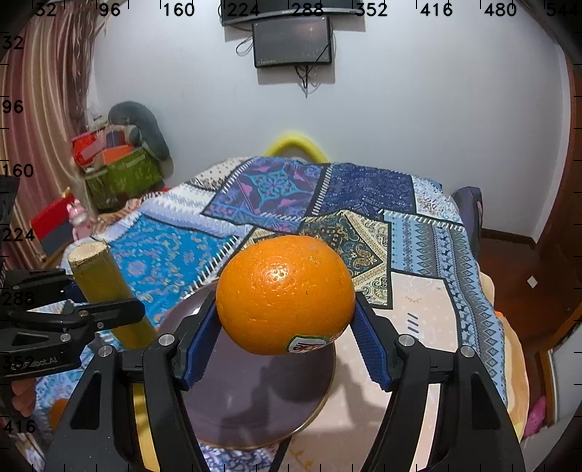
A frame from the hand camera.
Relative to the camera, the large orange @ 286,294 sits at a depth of 8.5 cm.
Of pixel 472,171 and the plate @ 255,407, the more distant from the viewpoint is pixel 472,171.
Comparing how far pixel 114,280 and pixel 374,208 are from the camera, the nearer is pixel 114,280.
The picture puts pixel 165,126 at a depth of 123.9 cm.
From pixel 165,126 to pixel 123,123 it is 31.7 cm.
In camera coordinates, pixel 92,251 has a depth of 11.9 cm.
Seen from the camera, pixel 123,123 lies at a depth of 107.4 cm.
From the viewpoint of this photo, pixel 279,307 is 8.4 cm away.
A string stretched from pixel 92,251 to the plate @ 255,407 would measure 18.6 cm.
